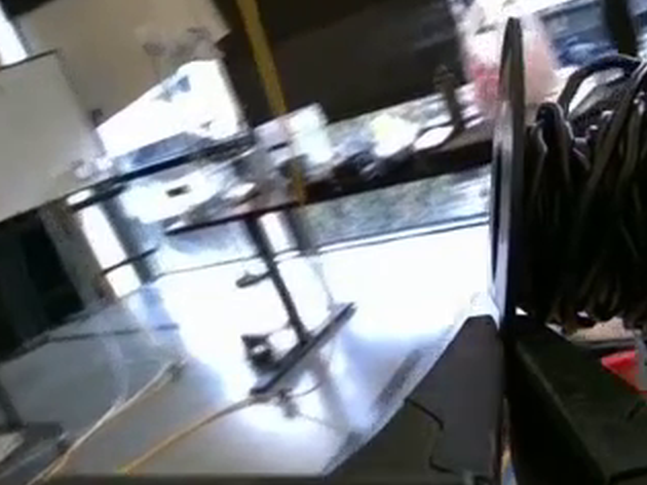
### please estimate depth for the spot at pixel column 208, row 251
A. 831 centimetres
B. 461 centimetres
B

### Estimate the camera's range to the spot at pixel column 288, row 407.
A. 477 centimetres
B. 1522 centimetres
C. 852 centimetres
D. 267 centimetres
D

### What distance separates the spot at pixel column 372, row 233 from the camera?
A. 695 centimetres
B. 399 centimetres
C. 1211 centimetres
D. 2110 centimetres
B

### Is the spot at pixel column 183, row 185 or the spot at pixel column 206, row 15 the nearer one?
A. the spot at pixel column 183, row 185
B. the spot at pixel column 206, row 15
A

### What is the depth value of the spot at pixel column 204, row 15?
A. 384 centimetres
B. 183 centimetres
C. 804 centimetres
A

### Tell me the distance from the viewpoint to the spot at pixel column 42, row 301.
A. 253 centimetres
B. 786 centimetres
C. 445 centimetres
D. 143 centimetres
C

